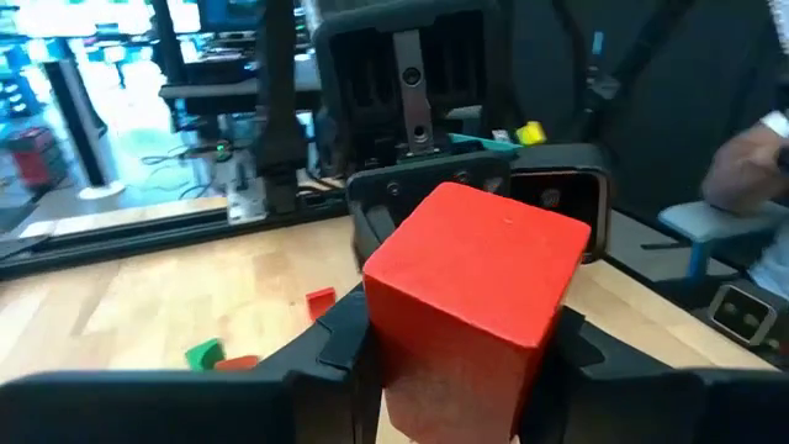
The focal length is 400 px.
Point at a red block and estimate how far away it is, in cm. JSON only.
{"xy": [470, 271], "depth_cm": 6.8}
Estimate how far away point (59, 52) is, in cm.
331.0
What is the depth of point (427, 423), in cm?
9.3
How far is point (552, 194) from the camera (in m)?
0.180
